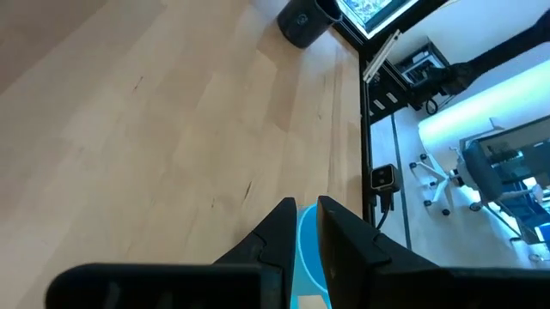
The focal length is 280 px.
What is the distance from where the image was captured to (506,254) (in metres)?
3.571

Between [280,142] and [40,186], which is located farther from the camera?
[280,142]

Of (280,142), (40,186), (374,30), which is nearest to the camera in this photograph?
(40,186)

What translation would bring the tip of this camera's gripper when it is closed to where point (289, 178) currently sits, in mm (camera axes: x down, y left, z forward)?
(12, -6, 290)

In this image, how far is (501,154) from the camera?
274.1 centimetres

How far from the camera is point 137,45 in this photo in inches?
12.67

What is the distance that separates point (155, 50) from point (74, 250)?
23.8 cm

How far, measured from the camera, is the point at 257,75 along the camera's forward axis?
0.446 metres

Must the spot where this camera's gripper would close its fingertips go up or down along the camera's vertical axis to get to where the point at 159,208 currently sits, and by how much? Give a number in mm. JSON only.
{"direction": "down", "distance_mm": 30}

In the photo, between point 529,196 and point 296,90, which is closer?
point 296,90

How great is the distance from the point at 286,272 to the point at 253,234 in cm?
1.3

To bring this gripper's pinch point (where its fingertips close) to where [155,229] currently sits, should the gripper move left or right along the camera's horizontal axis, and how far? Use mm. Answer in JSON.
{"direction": "left", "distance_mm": 123}

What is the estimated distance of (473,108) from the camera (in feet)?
9.021

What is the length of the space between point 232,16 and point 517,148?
3.257 metres

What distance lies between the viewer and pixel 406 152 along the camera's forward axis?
2.875 metres

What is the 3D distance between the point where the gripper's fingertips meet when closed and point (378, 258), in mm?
53

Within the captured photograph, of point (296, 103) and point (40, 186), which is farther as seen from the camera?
point (296, 103)

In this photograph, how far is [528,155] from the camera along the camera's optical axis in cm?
269.3

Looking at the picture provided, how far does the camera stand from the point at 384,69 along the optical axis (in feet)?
2.619

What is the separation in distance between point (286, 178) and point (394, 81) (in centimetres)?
60.2

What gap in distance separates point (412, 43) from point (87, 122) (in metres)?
3.892

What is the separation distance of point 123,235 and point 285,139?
0.849 ft

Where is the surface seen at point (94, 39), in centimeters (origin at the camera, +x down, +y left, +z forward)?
(-12.5, 19.3, 29.1)

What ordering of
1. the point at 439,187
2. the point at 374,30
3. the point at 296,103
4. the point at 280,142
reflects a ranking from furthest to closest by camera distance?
the point at 439,187, the point at 374,30, the point at 296,103, the point at 280,142

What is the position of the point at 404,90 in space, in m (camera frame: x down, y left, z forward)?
(-0.204, -0.386, 0.843)

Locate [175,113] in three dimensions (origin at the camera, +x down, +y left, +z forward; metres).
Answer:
(-0.050, 0.117, 0.320)

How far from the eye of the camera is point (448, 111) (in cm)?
296.5
